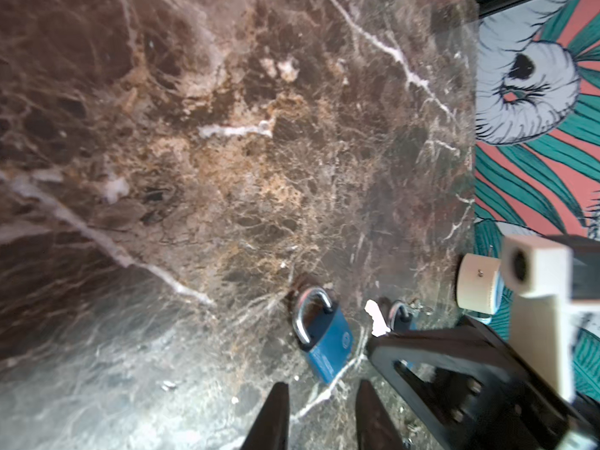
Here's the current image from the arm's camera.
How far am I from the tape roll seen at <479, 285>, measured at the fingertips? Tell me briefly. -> That's about 16.4 inches.
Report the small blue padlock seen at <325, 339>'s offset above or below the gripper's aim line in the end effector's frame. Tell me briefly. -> Move 2.0 inches down.
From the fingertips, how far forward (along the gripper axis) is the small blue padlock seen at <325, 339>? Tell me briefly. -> About 2.9 inches.
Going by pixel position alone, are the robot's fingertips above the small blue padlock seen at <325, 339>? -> No.
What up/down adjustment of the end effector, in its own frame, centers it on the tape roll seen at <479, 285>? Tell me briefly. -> It's 6.9 inches down in the gripper's frame.
